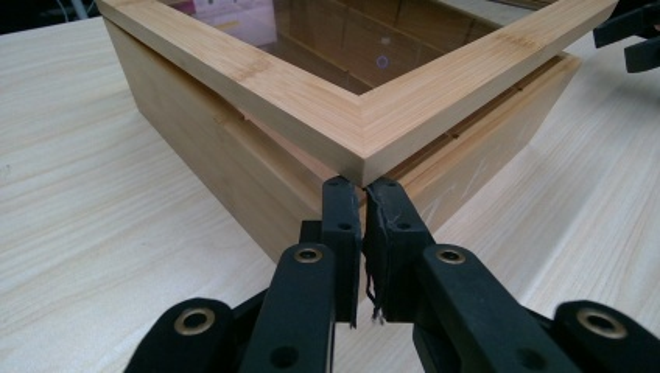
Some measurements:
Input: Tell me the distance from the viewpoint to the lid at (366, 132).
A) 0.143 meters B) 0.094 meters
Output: B) 0.094 meters
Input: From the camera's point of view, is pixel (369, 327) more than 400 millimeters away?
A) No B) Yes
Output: A) No
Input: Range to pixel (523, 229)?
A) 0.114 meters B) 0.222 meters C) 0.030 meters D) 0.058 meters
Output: B) 0.222 meters
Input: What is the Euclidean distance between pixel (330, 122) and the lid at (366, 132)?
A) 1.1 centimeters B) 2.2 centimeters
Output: A) 1.1 centimeters
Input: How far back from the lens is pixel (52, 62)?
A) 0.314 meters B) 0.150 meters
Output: A) 0.314 meters
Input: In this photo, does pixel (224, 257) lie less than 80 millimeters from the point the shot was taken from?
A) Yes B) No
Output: B) No
